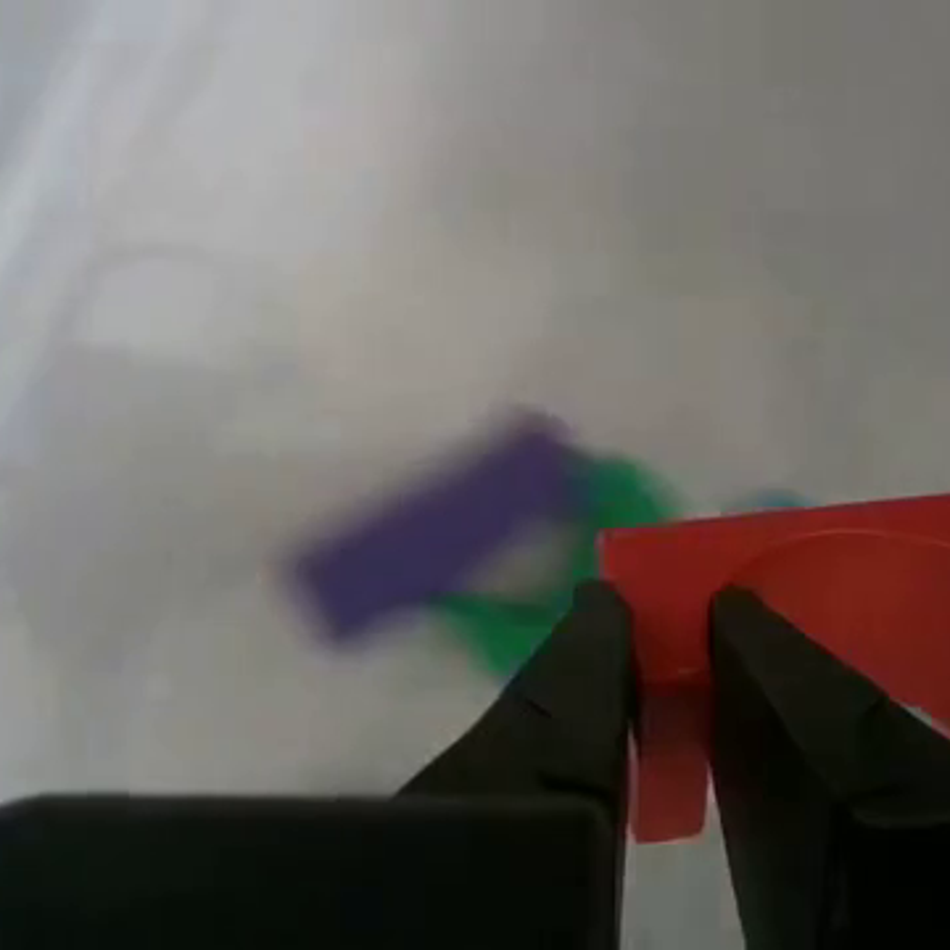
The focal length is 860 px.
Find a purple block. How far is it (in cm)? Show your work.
Position in the image: (402, 558)
Edge pixels: (318, 608), (574, 451)
Size in the image = √((574 - 318)² + (608 - 451)²) = 300 px
Real size ≈ 7.4 cm
Distance from the camera = focal length · real size / size in the image = 860 · 7.4 / 300 = 21.2 cm
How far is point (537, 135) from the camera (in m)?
0.228
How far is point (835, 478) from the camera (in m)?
0.282
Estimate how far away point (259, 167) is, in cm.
19.9
